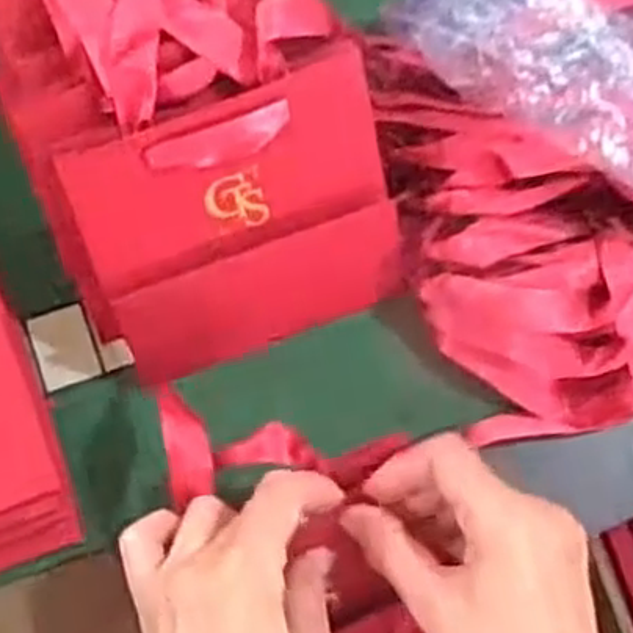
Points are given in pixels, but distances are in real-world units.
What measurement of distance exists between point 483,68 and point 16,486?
0.947 ft

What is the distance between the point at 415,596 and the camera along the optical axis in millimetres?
404

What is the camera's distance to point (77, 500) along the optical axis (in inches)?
19.36

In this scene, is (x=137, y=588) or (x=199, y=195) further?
(x=199, y=195)

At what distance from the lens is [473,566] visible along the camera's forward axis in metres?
0.395

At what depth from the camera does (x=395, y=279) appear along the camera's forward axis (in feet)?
1.658

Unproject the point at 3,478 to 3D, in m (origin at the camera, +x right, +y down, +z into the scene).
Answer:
(-0.146, 0.076, 0.467)

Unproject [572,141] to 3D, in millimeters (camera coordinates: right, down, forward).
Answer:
(116, -79, 479)

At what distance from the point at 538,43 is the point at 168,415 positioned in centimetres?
23.4

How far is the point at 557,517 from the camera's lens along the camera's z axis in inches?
15.88

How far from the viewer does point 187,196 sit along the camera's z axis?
0.455m

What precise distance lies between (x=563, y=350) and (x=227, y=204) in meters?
0.177

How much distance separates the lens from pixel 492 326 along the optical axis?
0.500m

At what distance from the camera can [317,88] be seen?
17.72 inches

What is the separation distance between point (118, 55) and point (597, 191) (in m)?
0.238

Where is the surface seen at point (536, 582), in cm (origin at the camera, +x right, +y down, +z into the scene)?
(8.3, 10.1, 38.8)

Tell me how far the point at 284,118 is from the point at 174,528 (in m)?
0.183

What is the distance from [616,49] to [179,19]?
192mm

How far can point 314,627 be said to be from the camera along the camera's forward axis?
404mm
